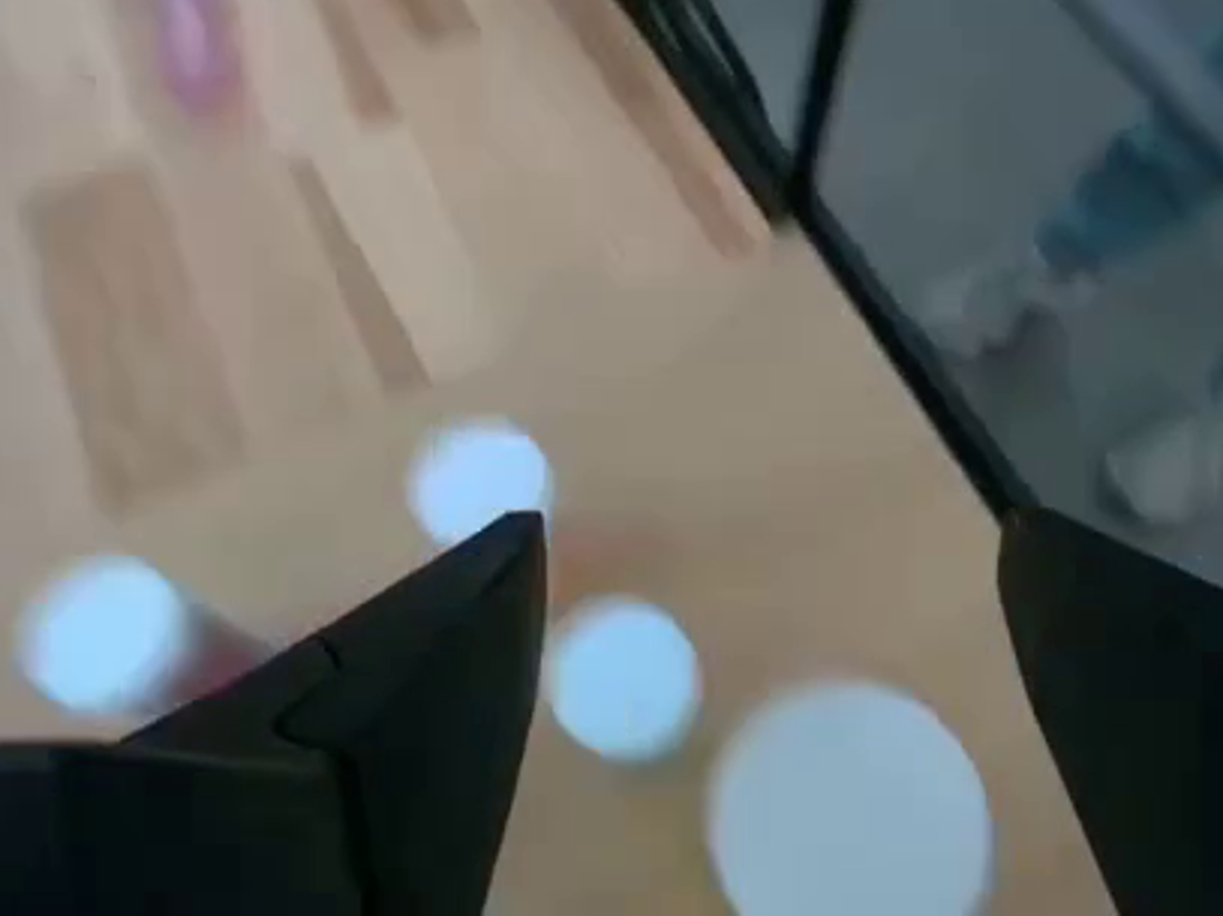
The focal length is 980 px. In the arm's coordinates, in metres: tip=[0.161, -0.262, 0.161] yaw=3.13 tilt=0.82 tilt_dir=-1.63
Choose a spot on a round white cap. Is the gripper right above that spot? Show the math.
Round white cap: at (109, 620)
Spot straight below the gripper: (699, 719)
Error right in the image ≈ -0.109 m
Error up in the image ≈ 0.008 m
Image right, in the arm's axes = (cos(yaw), sin(yaw)) = (cos(3.13), sin(3.13)) = (-1.000, 0.012)
Image up, in the arm's axes = (-sin(yaw), cos(yaw)) = (-0.012, -1.000)
Move = error right × image right + error up × image up = -0.109 × (-1.000, 0.012) + 0.008 × (-0.012, -1.000) = (0.109, -0.009) m
Goal = tip + move = (0.161, -0.262) + (0.109, -0.009) = (0.270, -0.271) m
Distance to move = √(0.109² + (-0.009)²) = 0.109 m
Lined up (within 0.02 m)? 0.109 ≥ 0.02, so no
